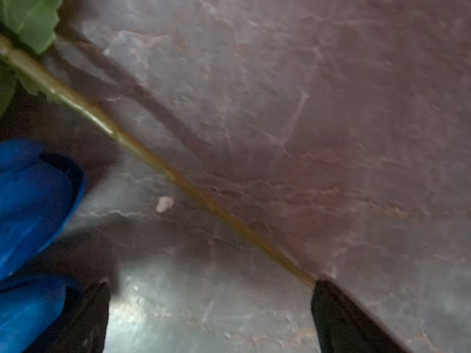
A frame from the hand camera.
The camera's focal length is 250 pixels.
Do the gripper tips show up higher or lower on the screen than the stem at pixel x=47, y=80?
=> Lower.
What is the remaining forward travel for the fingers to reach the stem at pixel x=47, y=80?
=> Approx. 15 millimetres.
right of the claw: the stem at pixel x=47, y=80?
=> No.
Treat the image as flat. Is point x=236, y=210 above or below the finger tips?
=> Above.
